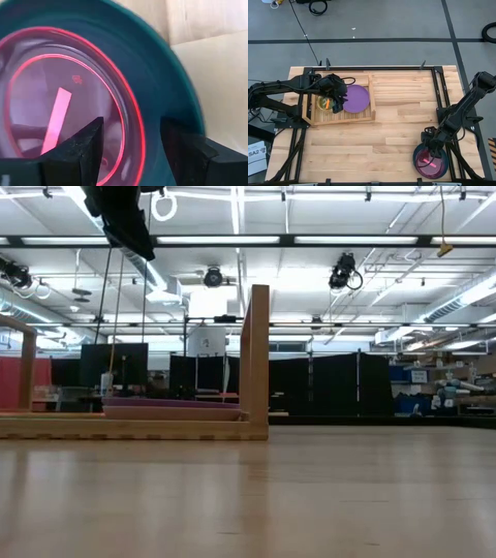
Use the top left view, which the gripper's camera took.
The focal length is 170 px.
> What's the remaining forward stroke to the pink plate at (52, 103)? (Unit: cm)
Around 3.0 cm to go.
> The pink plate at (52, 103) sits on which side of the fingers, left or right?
It's left for the pink plate at (52, 103).
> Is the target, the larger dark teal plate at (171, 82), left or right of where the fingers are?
For the larger dark teal plate at (171, 82), it's right.
